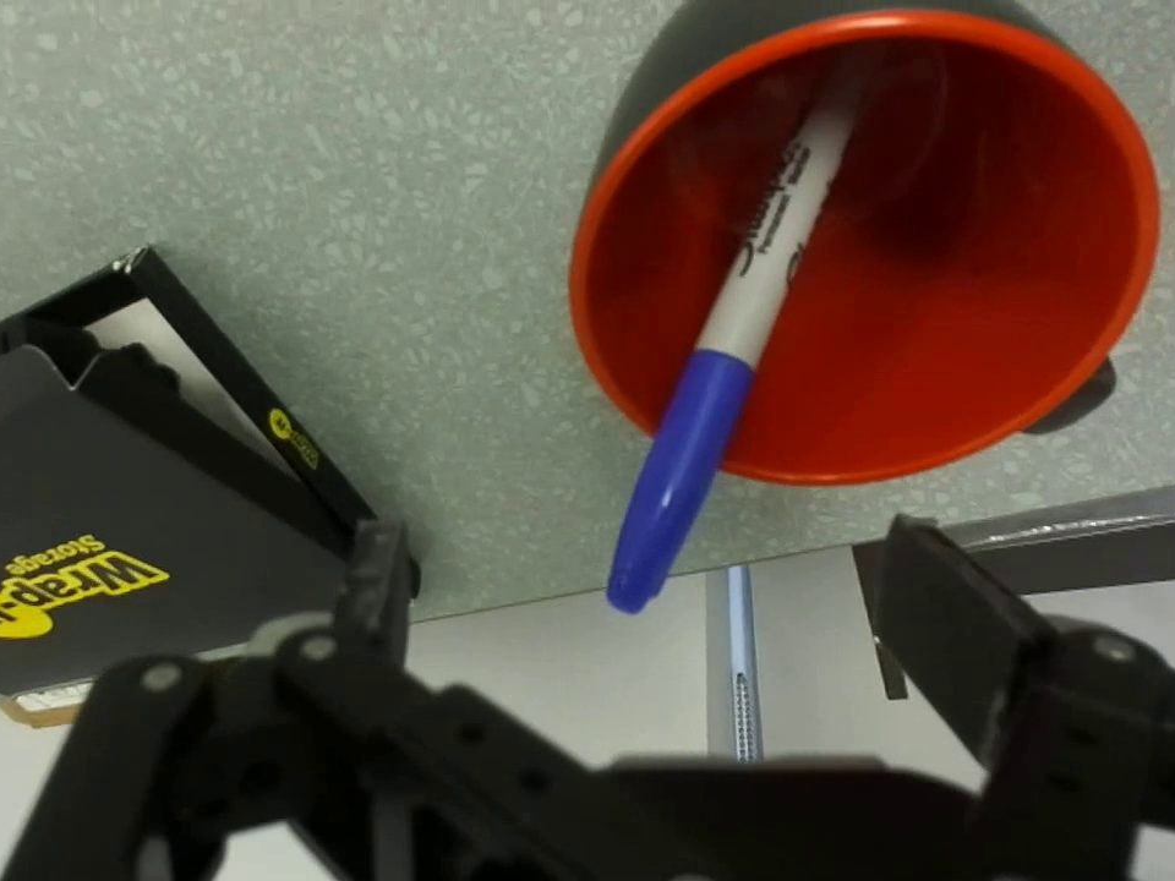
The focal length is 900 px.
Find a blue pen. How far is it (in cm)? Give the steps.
Pixel: (721, 368)
Endpoints: (711, 311), (767, 335)
Size in the image = sqrt((767 - 711)^2 + (335 - 311)^2) = 61 px
True size: about 1.1 cm
Depth = focal length * true size / size in the image = 900 * 1.1 / 61 = 16.2 cm
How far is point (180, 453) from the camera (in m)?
0.27
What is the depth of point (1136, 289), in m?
0.14
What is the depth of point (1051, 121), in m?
0.15
